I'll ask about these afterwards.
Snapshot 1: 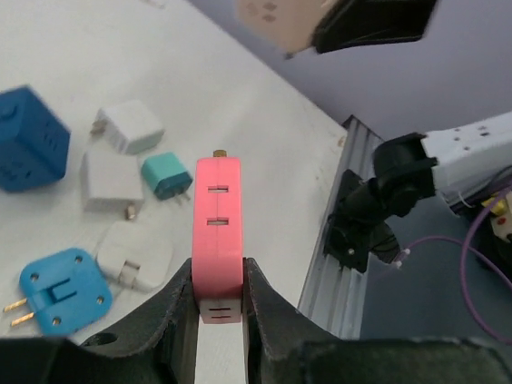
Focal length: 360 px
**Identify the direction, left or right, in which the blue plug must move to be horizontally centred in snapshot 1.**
right

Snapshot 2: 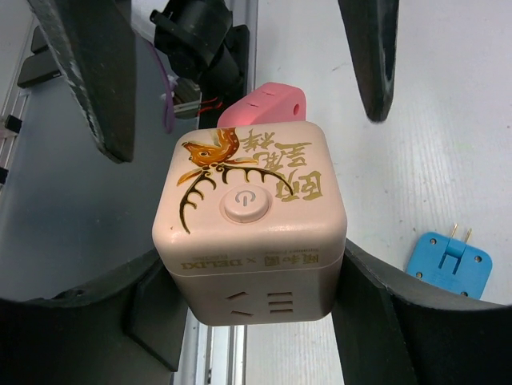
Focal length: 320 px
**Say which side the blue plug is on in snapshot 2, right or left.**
right

